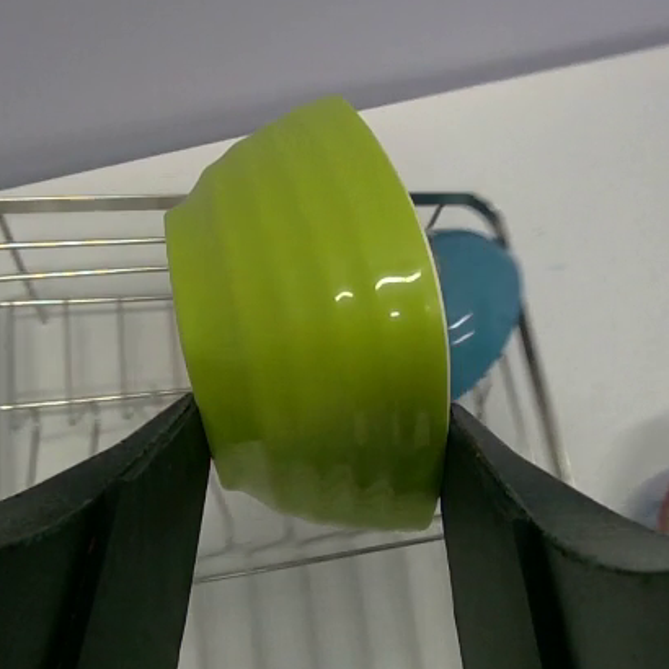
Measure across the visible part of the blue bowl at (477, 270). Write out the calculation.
Physical span: about 7.5 cm
Edge pixels: (470, 232), (489, 368)
Apparent span = sqrt((489 - 470)^2 + (368 - 232)^2) = 137 px
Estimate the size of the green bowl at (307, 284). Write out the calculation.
Physical span: about 9.6 cm
Edge pixels: (275, 123), (348, 524)
Apparent span = sqrt((348 - 275)^2 + (524 - 123)^2) = 408 px
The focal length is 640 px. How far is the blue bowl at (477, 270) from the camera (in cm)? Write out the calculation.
Depth = focal length * physical span / apparent span = 640 * 7.5 / 137 = 35.0 cm
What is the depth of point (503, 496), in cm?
9.0
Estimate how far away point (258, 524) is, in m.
0.391
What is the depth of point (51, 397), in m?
0.384
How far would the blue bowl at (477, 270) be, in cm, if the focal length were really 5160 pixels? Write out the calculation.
Depth = focal length * physical span / apparent span = 5160 * 7.5 / 137 = 282.5 cm
